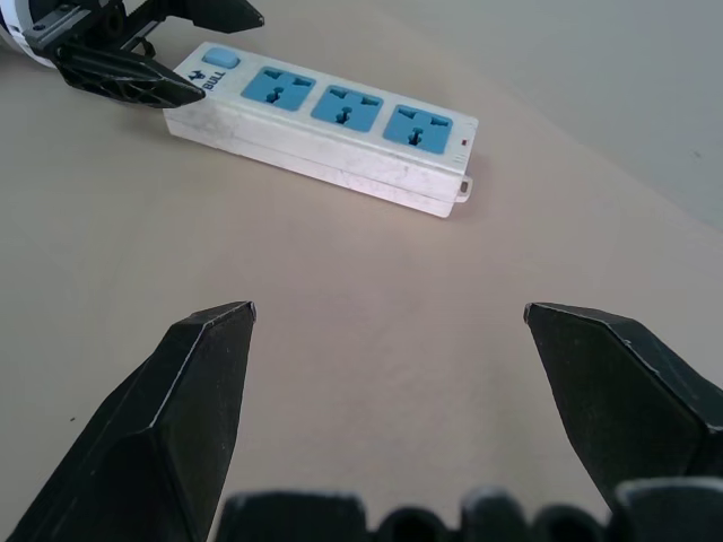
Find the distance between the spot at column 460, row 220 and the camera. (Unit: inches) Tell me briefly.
The camera is separated from the spot at column 460, row 220 by 10.8 inches.

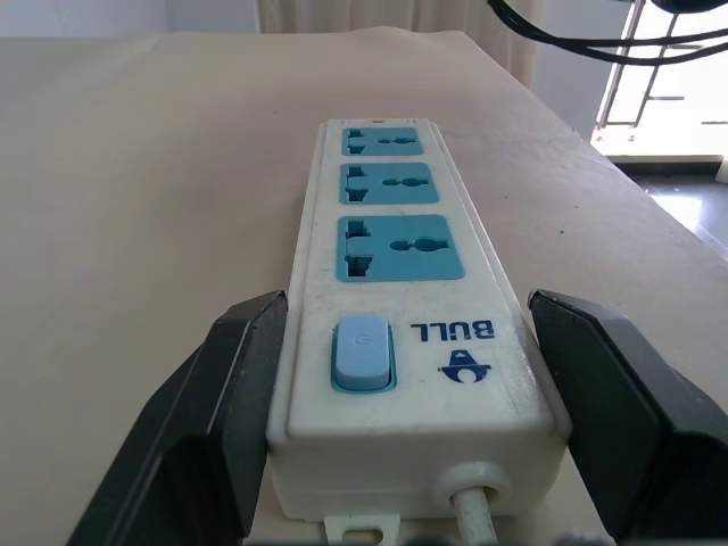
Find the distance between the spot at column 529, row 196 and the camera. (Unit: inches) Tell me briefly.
The camera is separated from the spot at column 529, row 196 by 9.1 inches.

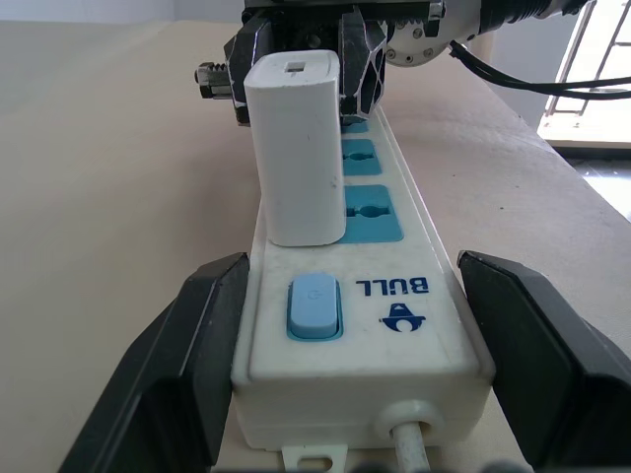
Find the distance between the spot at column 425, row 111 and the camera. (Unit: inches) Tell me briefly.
The camera is separated from the spot at column 425, row 111 by 11.9 inches.

